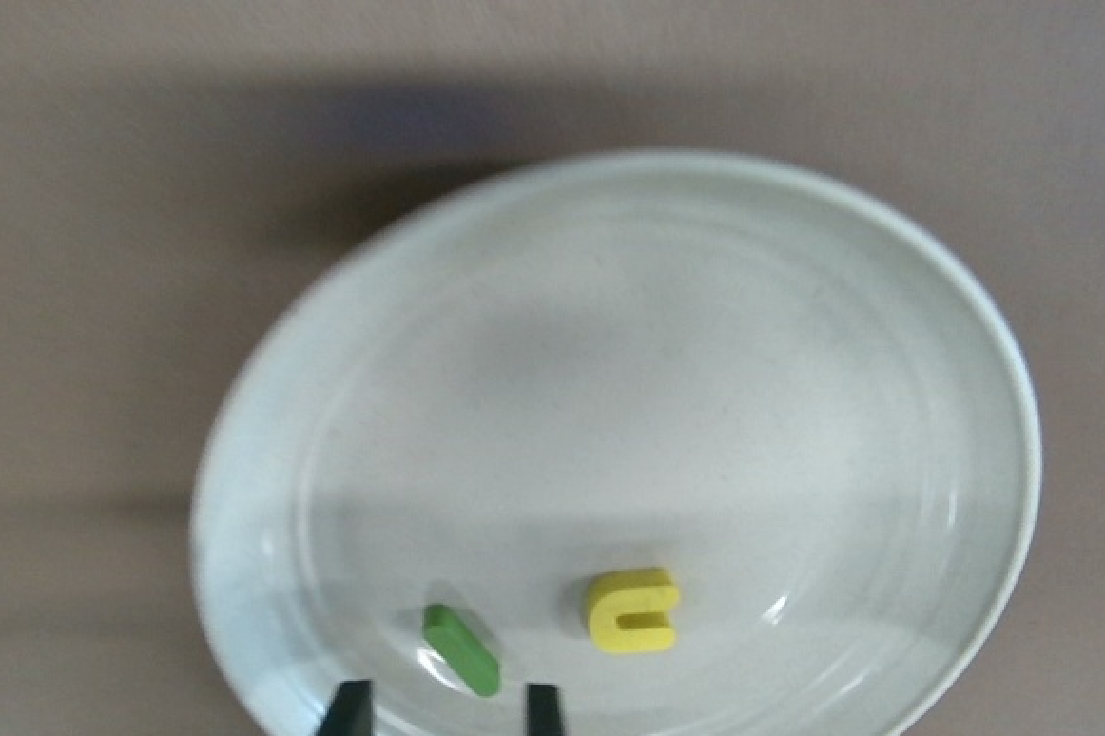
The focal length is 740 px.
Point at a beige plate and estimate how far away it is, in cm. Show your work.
Position in the image: (742, 381)
Endpoints: (193, 557), (1039, 430)
Size in the image = sqrt((1039 - 193)^2 + (557 - 430)^2) = 855 px
Physical size ≈ 19.0 cm
Depth = focal length * physical size / size in the image = 740 * 19.0 / 855 = 16.4 cm
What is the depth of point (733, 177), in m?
0.136
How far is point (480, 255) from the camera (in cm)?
15.0
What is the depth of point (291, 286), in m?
0.162
